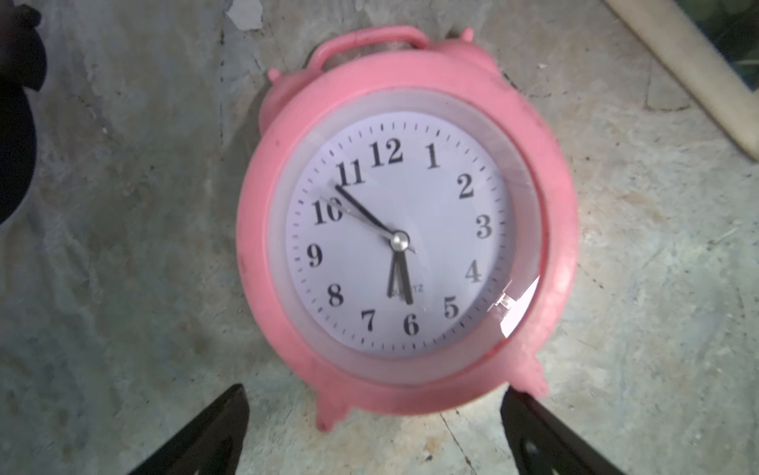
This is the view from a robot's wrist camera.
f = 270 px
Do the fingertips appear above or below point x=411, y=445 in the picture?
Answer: above
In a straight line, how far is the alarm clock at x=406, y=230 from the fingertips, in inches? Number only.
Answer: 2
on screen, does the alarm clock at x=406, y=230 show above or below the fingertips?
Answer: above
